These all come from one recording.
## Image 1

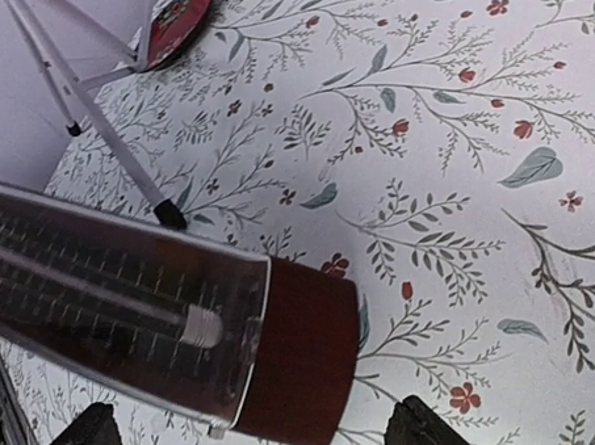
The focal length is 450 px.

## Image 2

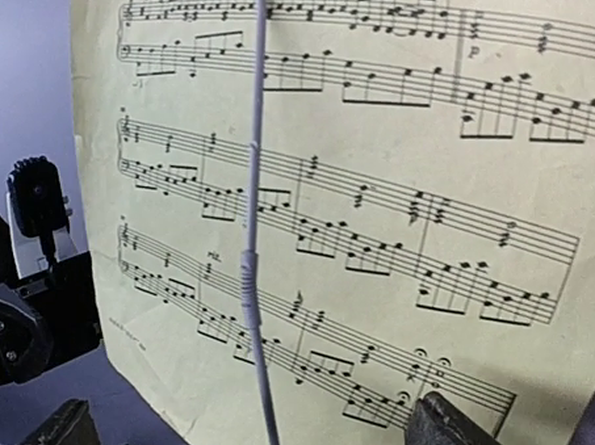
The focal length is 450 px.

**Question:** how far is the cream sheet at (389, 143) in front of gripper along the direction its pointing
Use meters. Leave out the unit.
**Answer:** 0.043

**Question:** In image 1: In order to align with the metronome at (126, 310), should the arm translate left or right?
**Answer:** left

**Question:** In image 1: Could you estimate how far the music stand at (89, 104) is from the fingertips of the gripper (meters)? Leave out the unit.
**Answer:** 0.320

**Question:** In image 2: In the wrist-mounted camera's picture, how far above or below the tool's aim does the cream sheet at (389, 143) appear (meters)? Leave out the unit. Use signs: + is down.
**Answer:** -0.052

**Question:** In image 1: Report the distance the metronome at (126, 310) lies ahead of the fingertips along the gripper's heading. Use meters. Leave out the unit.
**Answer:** 0.060

